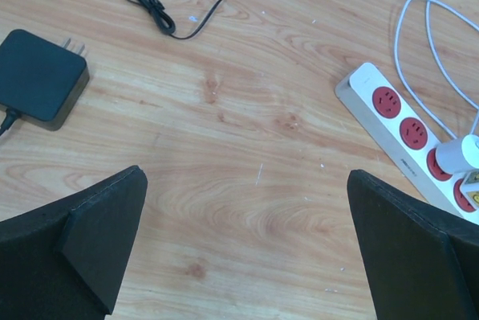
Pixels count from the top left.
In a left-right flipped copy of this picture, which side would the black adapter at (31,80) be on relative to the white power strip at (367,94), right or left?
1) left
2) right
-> 2) right
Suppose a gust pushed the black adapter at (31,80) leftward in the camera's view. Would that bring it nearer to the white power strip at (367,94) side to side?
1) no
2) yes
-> 1) no
